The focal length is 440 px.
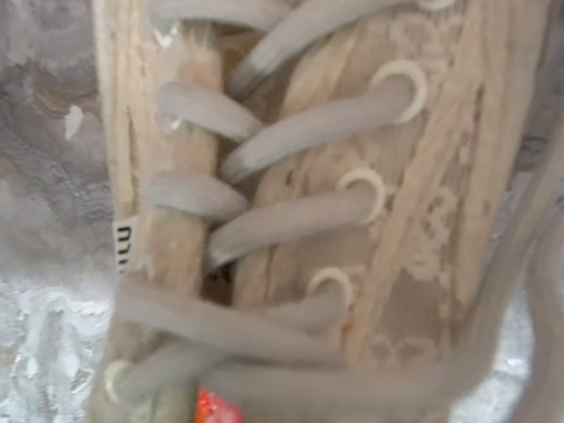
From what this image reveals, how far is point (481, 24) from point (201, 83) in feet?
0.15

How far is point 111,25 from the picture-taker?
0.280ft

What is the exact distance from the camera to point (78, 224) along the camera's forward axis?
163mm

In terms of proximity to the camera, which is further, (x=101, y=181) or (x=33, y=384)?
(x=33, y=384)

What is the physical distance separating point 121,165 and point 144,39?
2.4 cm

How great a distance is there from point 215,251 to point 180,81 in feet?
0.10

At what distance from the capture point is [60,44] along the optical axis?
14.8 cm

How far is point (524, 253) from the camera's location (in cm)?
12.4

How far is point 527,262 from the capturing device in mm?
124

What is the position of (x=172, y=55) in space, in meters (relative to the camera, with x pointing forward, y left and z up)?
(0.081, 0.021, 0.027)

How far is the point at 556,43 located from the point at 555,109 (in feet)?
0.05

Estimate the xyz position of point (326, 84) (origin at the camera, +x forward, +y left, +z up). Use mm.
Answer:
(77, -7, 20)

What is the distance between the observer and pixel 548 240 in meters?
0.12

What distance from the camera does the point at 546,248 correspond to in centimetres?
12.2

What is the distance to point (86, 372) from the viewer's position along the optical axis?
7.08 inches

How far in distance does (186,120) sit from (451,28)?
0.150 ft

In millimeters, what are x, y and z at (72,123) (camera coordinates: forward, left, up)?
(154, 79, 31)

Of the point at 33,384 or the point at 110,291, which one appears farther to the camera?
the point at 33,384

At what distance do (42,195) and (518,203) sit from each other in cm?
16.3

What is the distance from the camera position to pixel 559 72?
0.11 meters
